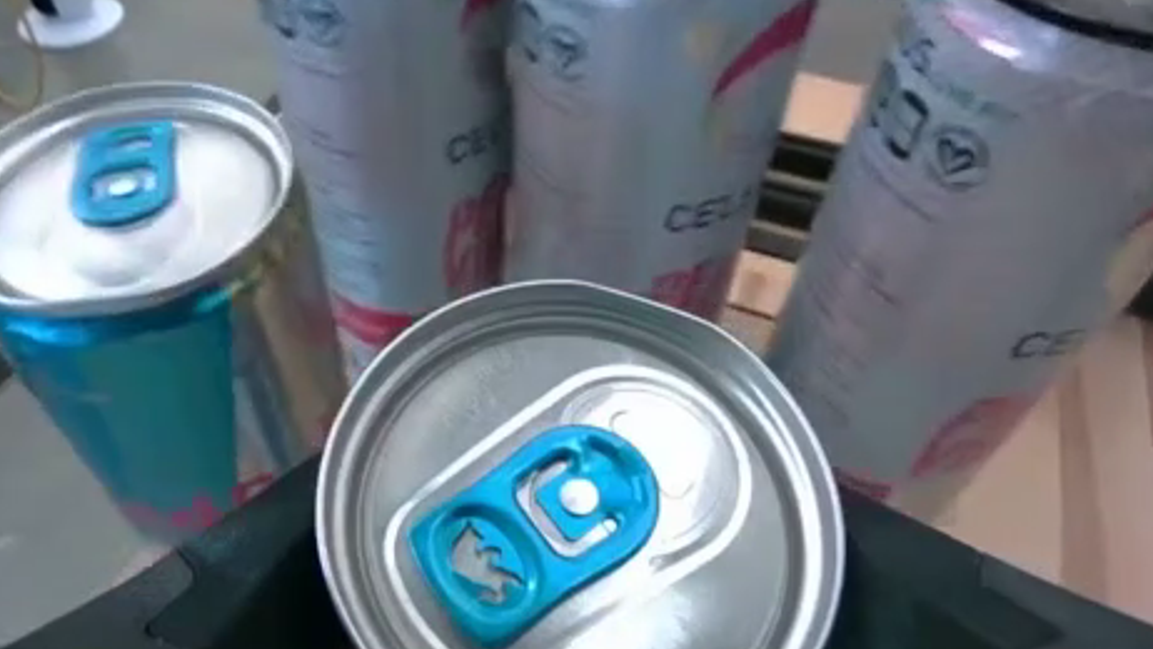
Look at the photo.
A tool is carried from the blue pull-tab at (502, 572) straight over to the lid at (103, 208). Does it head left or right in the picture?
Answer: left
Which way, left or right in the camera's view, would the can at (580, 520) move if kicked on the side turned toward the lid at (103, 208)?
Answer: right
